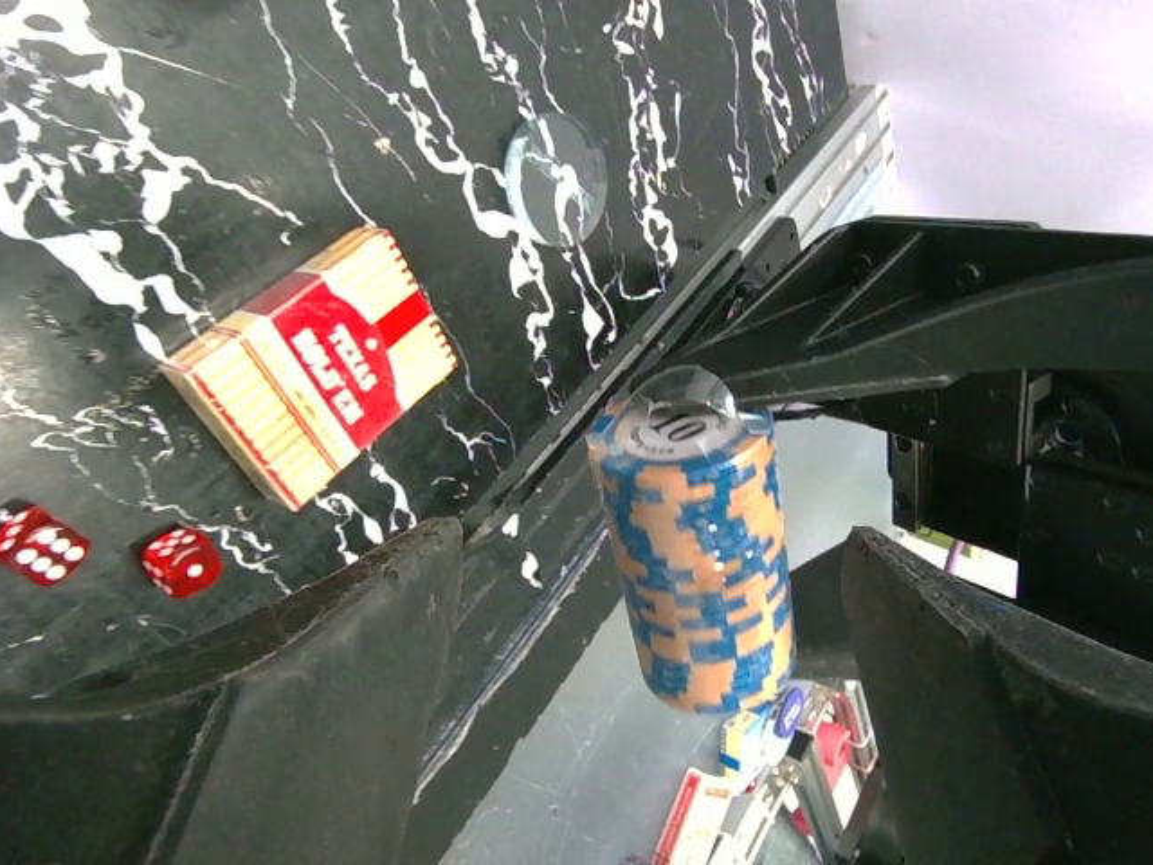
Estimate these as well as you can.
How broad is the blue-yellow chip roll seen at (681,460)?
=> Around 36 mm
